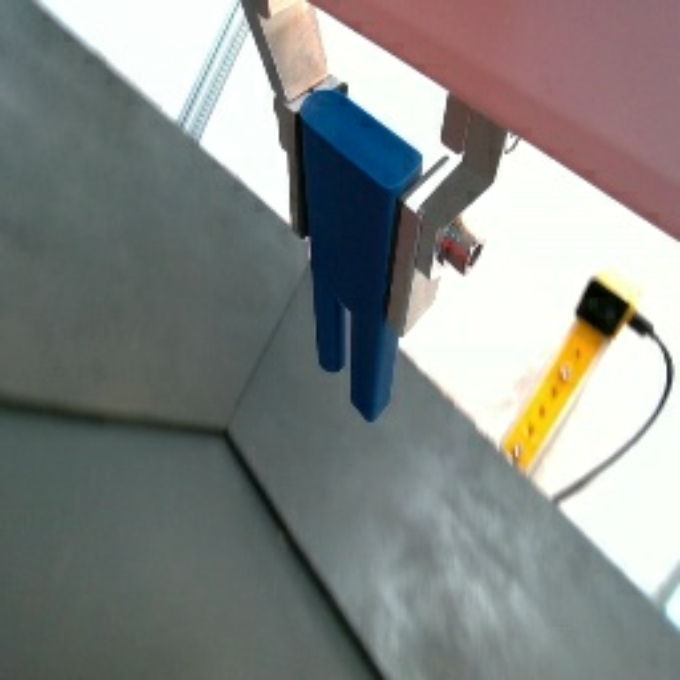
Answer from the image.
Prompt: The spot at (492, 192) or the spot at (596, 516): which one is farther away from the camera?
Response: spot at (492, 192)

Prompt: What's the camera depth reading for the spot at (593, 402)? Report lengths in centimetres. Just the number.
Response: 45.7

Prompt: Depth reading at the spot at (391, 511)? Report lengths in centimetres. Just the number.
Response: 36.3

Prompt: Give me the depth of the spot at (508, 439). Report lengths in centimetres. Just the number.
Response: 45.9

